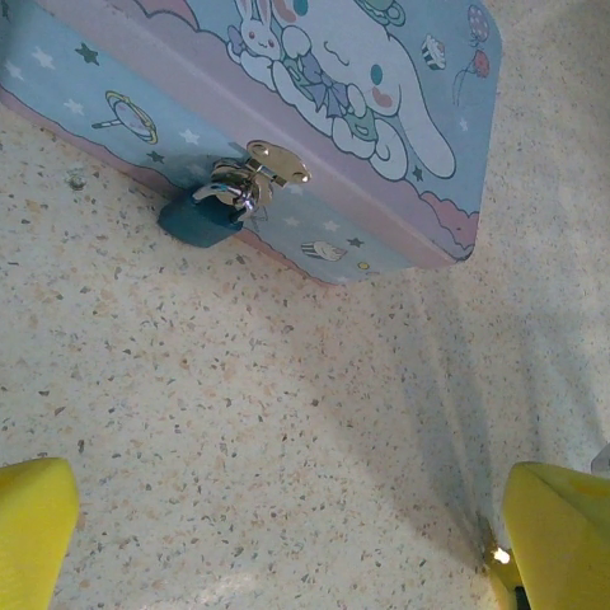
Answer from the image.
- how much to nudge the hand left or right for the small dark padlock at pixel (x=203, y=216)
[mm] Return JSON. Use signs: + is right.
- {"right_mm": -31}
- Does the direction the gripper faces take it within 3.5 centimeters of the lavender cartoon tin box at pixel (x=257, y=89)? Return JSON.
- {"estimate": false}
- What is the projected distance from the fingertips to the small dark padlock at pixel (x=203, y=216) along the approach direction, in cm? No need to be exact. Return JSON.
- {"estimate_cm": 11}
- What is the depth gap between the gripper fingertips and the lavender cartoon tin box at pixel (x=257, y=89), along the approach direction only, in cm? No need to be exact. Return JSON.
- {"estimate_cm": 8}
